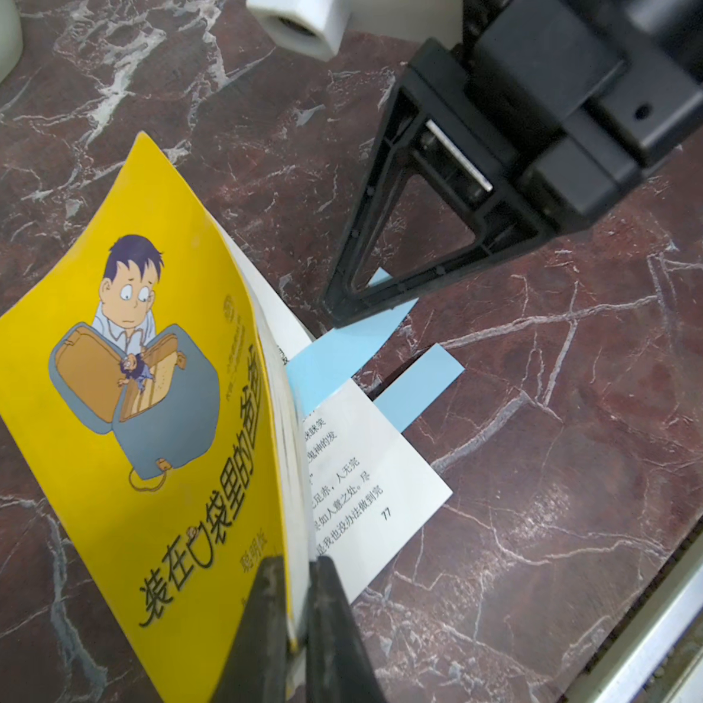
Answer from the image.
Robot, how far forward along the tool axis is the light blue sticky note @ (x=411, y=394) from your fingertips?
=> Around 4.4 inches.
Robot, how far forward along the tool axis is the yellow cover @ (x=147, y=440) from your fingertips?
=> Around 3.3 inches.
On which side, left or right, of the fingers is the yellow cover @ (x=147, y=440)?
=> Left.
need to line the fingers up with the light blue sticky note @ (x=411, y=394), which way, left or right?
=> Right.
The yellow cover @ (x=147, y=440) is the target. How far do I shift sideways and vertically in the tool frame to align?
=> Left 2.7 inches, then down 1.2 inches.
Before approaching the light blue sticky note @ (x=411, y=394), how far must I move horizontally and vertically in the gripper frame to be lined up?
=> Right 2.4 inches, then down 1.0 inches.
